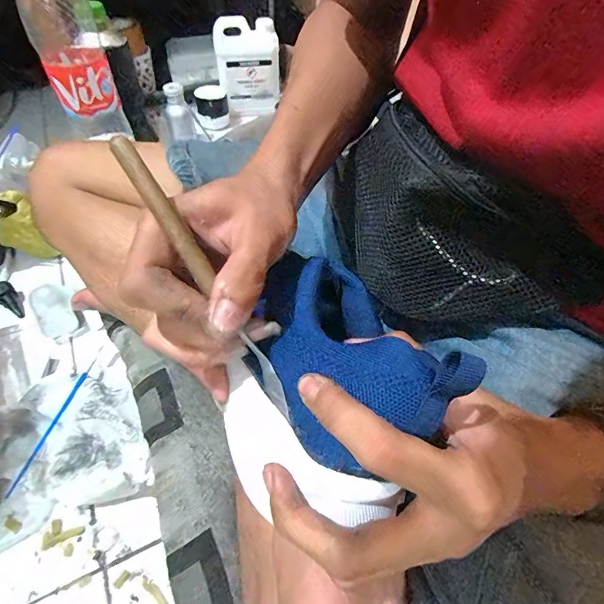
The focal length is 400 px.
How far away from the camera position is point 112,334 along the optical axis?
1.478ft

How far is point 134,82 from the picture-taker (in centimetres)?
83.1

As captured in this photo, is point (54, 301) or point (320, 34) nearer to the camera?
point (320, 34)

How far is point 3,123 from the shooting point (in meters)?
0.859

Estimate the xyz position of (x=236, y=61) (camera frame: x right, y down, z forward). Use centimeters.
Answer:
(-13.2, -48.4, 79.8)

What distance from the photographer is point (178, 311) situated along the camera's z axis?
0.176 m

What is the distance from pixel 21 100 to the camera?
2.974 ft

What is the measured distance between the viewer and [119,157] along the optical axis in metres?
0.181

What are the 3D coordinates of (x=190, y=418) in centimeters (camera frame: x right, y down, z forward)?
(-10.3, 10.7, 36.6)

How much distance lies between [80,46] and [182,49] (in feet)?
1.316

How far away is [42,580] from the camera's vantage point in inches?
12.57

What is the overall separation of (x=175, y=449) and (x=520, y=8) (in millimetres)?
375

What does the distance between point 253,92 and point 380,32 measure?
0.558 meters

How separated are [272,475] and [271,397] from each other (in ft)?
0.119

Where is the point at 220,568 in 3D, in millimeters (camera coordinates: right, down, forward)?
(-60, 197, 292)

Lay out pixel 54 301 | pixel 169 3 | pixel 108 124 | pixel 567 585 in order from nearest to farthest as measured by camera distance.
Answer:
pixel 567 585
pixel 54 301
pixel 108 124
pixel 169 3

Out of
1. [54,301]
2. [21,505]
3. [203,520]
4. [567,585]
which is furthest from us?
[54,301]

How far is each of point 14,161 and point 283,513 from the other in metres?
0.649

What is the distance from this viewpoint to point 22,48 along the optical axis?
0.913 meters

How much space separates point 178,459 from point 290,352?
20.7 cm

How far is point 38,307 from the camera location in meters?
0.489

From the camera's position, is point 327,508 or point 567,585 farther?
point 567,585

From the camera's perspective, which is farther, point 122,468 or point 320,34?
point 122,468
